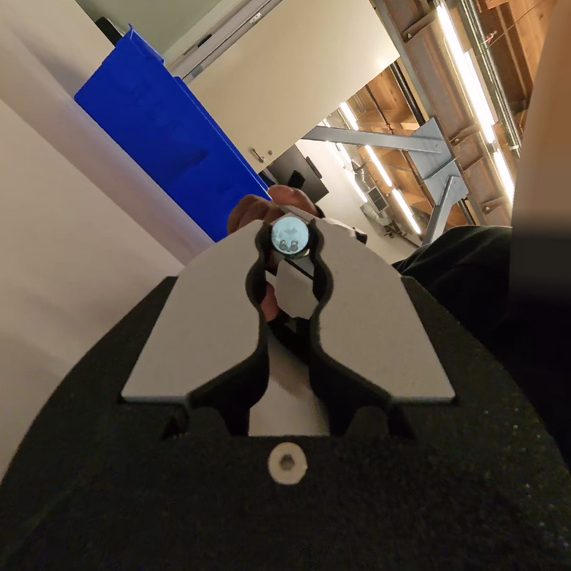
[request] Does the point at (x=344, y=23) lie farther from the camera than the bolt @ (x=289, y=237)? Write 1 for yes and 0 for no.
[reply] 1
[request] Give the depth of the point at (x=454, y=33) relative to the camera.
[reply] 196.4cm.
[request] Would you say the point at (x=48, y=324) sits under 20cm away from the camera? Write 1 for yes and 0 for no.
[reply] 1
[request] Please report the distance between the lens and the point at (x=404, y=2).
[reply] 272.5cm.
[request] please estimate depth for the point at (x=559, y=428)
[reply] 24.4cm.
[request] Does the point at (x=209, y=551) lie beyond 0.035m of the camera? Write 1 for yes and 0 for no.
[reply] 1
